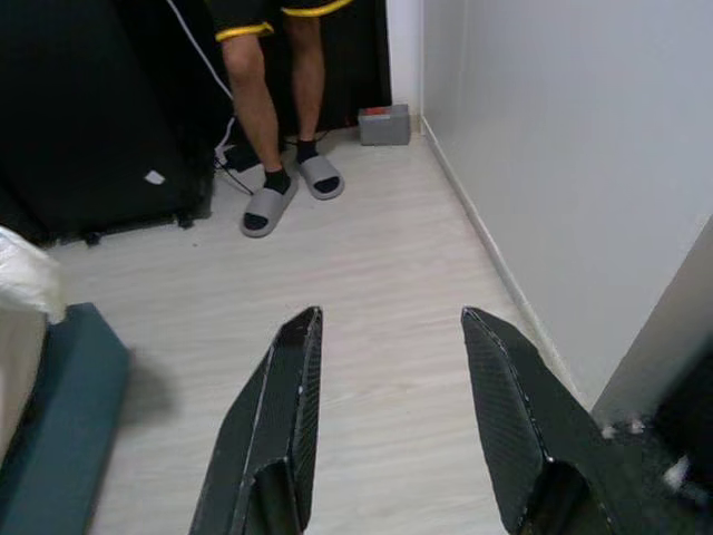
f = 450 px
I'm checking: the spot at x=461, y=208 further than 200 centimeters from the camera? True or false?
False.
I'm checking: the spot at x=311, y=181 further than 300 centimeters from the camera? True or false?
False.
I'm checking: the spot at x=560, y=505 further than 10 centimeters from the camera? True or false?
False.
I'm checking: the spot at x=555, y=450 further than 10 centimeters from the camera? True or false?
False.
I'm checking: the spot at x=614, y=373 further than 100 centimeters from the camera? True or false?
False.
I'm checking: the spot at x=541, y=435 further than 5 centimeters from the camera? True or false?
True.
